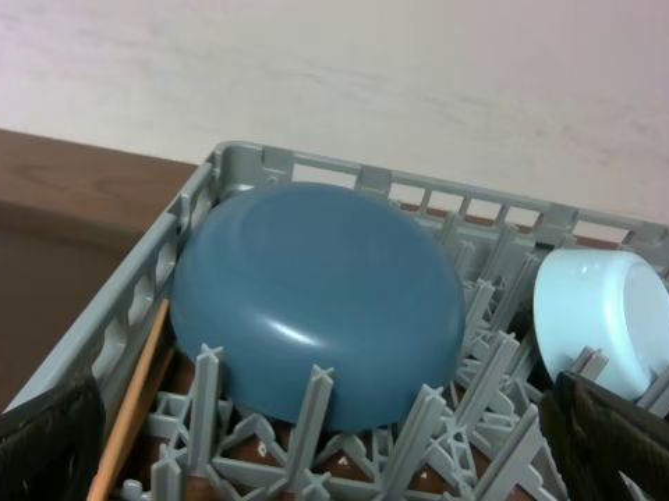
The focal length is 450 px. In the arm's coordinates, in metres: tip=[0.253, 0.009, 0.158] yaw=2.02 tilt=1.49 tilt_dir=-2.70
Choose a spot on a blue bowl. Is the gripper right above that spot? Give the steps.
Blue bowl: at (321, 301)
Spot straight below the gripper: below the image
Gap right in the image ≈ 0.012 m
Gap up in the image ≈ 0.135 m
Image right, in the arm's axes = (cos(yaw), sin(yaw)) = (cos(2.02), sin(2.02)) = (-0.434, 0.901)
Image up, in the arm's axes = (-sin(yaw), cos(yaw)) = (-0.901, -0.434)
Move = gap right × image right + gap up × image up = 0.012 × (-0.434, 0.901) + 0.135 × (-0.901, -0.434) = (-0.127, -0.048) m
Goal = tip + move = (0.253, 0.009) + (-0.127, -0.048) = (0.126, -0.039) m
Length of the move = √((-0.127)² + (-0.048)²) = 0.136 m
Lined up (within 0.02 m)? 0.136 ≥ 0.02, so no
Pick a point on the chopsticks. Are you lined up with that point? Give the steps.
Chopsticks: at (133, 404)
Spot straight below the gripper: below the image
Gap right in the image ≈ -0.077 m
Gap up in the image ≈ 0.095 m
Image right, in the arm's axes = (cos(yaw), sin(yaw)) = (cos(2.02), sin(2.02)) = (-0.434, 0.901)
Image up, in the arm's axes = (-sin(yaw), cos(yaw)) = (-0.901, -0.434)
Move = gap right × image right + gap up × image up = -0.077 × (-0.434, 0.901) + 0.095 × (-0.901, -0.434) = (-0.052, -0.111) m
Goal = tip + move = (0.253, 0.009) + (-0.052, -0.111) = (0.201, -0.102) m
Length of the move = √((-0.052)² + (-0.111)²) = 0.123 m
Lined up (within 0.02 m)? 0.123 ≥ 0.02, so no
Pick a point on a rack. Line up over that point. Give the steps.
Rack: at (279, 164)
Spot straight below the gripper: below the image
Gap right in the image ≈ -0.027 m
Gap up in the image ≈ 0.348 m
Image right, in the arm's axes = (cos(yaw), sin(yaw)) = (cos(2.02), sin(2.02)) = (-0.434, 0.901)
Image up, in the arm's axes = (-sin(yaw), cos(yaw)) = (-0.901, -0.434)
Move = gap right × image right + gap up × image up = -0.027 × (-0.434, 0.901) + 0.348 × (-0.901, -0.434) = (-0.302, -0.175) m
Goal = tip + move = (0.253, 0.009) + (-0.302, -0.175) = (-0.049, -0.166) m
Length of the move = √((-0.302)² + (-0.175)²) = 0.349 m
Lined up before moving (within 0.02 m)? 0.349 ≥ 0.02, so no
